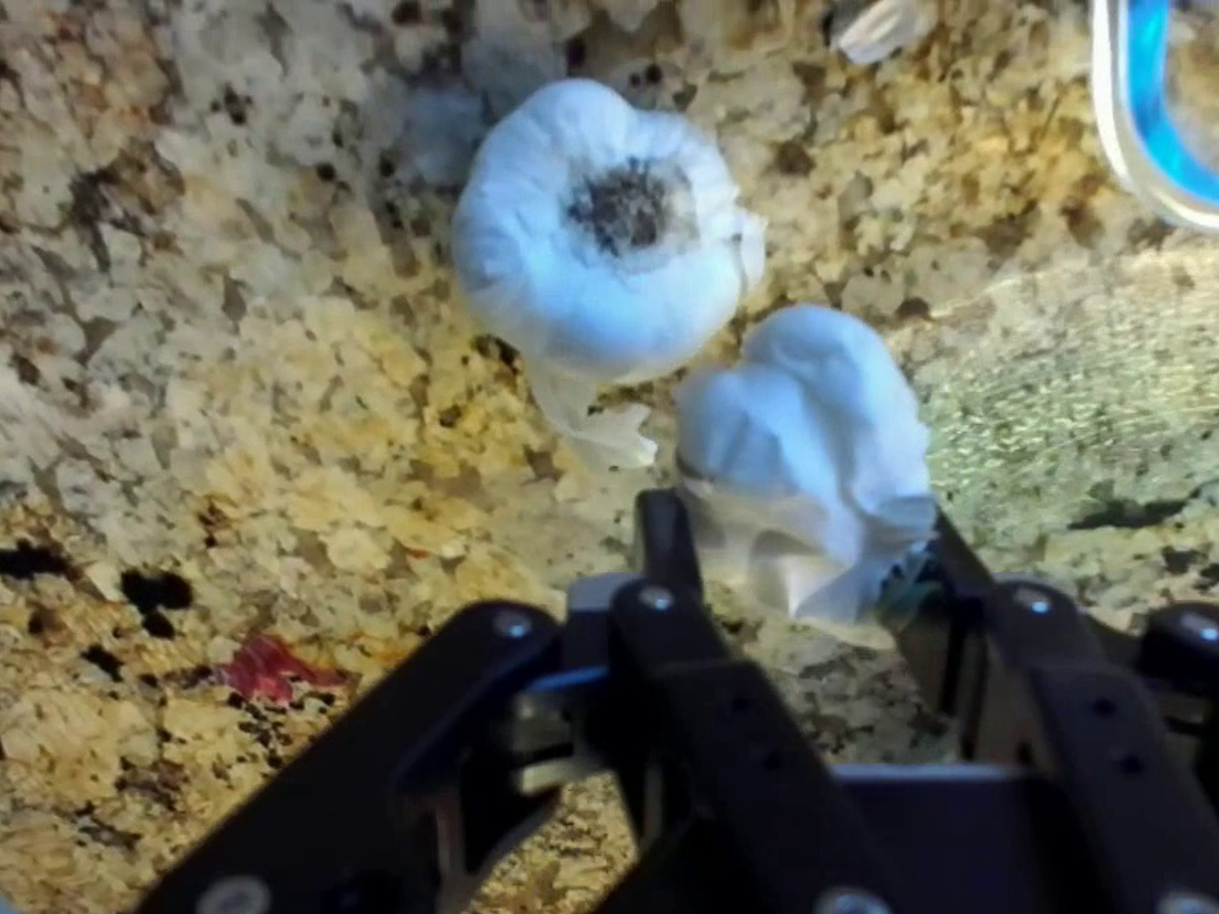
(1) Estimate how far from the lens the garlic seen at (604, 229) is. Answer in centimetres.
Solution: 18.6 cm
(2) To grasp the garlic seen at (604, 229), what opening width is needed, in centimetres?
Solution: 5.6 cm
